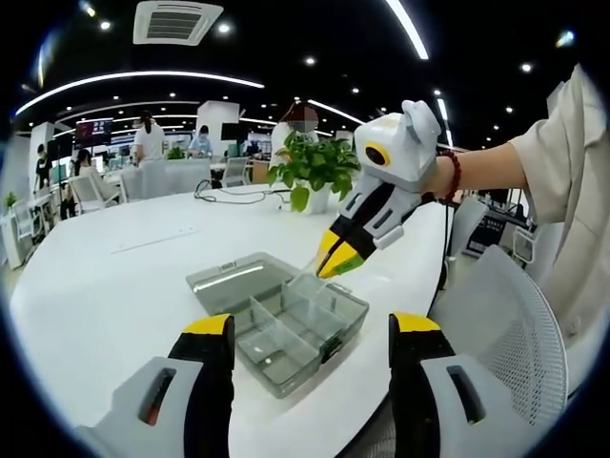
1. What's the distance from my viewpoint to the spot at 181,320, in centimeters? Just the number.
22.5
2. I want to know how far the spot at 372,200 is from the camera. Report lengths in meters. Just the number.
0.217
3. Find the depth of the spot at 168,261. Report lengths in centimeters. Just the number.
35.2
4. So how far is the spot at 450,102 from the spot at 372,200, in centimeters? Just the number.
515.3
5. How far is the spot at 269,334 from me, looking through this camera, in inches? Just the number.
9.0
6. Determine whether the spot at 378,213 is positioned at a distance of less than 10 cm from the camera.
no
